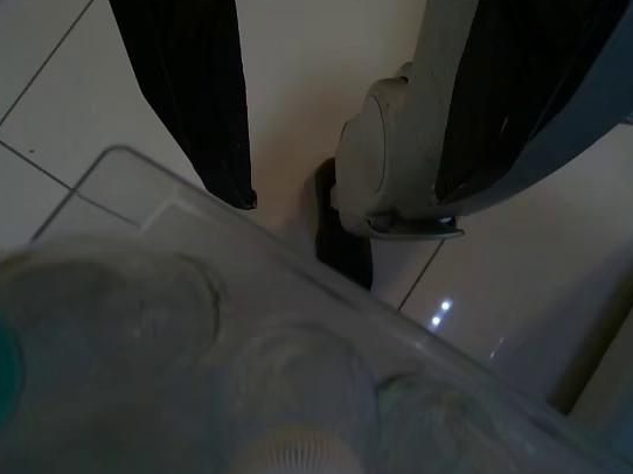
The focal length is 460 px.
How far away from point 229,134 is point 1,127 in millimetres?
665

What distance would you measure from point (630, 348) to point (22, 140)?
0.839 meters

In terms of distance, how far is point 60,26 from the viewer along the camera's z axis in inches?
24.10

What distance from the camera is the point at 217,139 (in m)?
0.086

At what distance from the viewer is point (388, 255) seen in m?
0.636

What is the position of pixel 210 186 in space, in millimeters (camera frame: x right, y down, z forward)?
(-23, -11, 98)

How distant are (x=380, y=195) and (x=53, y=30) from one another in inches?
21.86

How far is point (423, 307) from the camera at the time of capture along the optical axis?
2.067 feet

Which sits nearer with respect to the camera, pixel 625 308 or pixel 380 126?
pixel 380 126

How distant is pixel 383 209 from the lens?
12.57 inches

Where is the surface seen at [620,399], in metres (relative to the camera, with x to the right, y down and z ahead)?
(0.373, 0.200, 0.563)

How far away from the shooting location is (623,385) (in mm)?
573

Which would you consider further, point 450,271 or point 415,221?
point 450,271

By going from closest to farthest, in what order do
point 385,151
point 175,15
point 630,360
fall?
1. point 175,15
2. point 385,151
3. point 630,360

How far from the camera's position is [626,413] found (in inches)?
21.59

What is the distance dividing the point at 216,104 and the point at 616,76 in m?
0.063

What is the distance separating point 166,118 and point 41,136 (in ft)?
2.075

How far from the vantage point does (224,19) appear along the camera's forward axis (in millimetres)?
81

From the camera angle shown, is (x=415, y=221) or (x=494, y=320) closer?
(x=415, y=221)

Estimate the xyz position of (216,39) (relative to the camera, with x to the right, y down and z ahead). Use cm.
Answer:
(-1.7, -3.3, 7.8)

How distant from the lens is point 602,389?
1.938ft

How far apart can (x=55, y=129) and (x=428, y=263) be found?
533 millimetres

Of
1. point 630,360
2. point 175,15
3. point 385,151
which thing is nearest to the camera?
point 175,15
